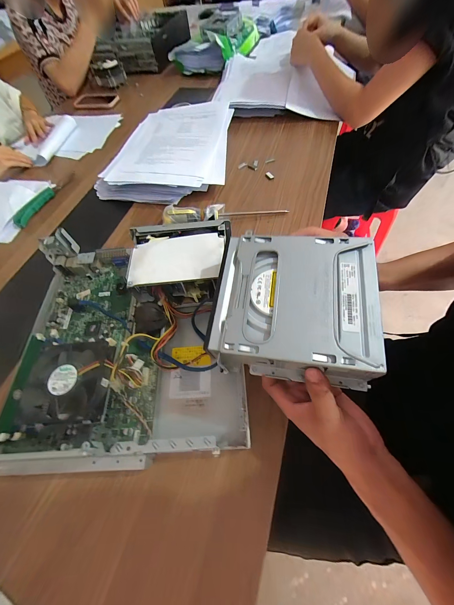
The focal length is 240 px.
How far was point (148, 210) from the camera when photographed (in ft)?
1.75

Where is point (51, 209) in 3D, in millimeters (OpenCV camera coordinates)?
(-411, -218, 556)

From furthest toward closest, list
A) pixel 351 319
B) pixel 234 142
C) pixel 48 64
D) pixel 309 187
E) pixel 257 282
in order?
pixel 48 64 → pixel 234 142 → pixel 309 187 → pixel 257 282 → pixel 351 319

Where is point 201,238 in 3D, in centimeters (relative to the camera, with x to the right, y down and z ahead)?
(-3.9, -9.8, 36.4)

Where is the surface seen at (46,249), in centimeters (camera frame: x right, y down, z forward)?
(-30.6, -9.0, 40.2)

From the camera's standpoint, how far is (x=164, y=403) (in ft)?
1.06

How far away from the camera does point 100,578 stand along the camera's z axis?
246mm

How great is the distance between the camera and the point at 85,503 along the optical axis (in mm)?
279

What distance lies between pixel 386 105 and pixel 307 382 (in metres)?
0.76

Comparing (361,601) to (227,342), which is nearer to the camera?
(227,342)

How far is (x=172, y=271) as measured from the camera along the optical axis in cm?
33.8

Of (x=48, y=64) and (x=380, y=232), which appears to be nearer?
(x=48, y=64)

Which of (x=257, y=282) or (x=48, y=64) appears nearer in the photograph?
(x=257, y=282)

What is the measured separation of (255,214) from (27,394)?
46.3 cm

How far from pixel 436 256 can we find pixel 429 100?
57.1 centimetres

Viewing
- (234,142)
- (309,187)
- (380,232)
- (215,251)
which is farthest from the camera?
(380,232)

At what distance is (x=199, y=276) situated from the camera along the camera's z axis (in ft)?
1.09

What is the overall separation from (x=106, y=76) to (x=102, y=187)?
54.7 cm

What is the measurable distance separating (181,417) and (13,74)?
5.756ft

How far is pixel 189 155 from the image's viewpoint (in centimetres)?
54.5

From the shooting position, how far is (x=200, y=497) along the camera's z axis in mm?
270

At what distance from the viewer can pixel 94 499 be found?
0.28 m

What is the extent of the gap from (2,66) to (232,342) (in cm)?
177.2
